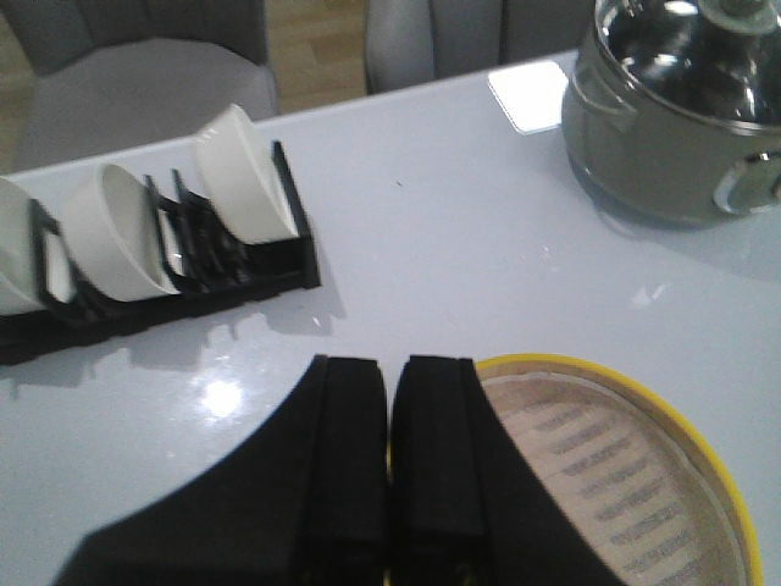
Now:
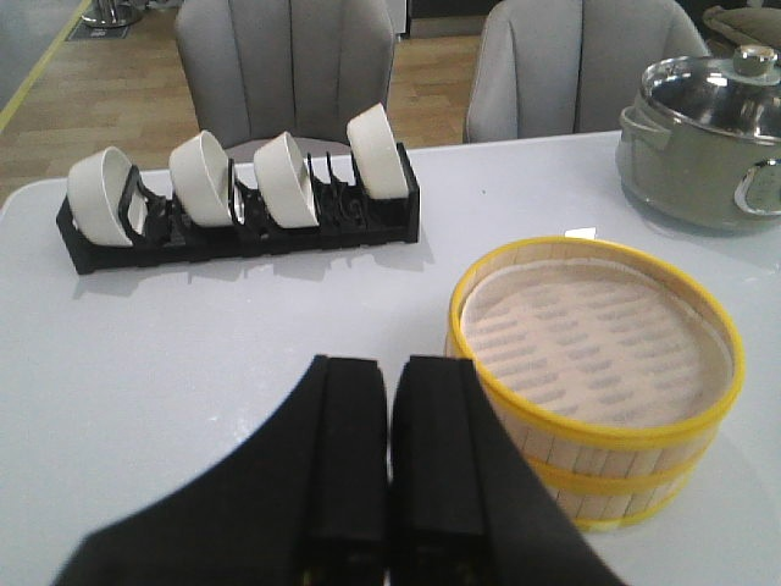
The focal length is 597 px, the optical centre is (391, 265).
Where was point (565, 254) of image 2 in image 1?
[518, 370]
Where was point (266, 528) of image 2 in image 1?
on the gripper
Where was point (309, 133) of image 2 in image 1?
[170, 32]
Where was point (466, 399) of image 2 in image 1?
on the gripper
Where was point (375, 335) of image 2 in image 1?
hidden
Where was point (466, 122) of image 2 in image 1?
[367, 55]
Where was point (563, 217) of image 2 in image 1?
[500, 218]
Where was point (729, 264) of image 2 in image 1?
[700, 273]
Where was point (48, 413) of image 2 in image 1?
out of view
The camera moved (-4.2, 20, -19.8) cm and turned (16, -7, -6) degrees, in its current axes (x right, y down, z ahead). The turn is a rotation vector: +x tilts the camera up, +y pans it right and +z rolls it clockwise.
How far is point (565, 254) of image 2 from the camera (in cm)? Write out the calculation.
Match in image 1: (518, 370)
Lens distortion: small
With the camera's turn undone = (518, 370) rotated by (-16, 7, 6) degrees = (591, 583)
Disparity in y = 583 − 254 = 329 px
Pixels from centre = 583 − 265 = 318 px
Depth = (focal length × move down − pixels from centre × move ahead) / disparity = (597 × 20 − 318 × (-19.8)) / 329 = (11940 − (-6296.4)) / 329 = 18236.4 / 329 = 55.4 cm
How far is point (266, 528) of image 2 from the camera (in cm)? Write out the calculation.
Match in image 1: it moves with the camera, so can't triangulate
Estimated depth ≈ 6.7 cm
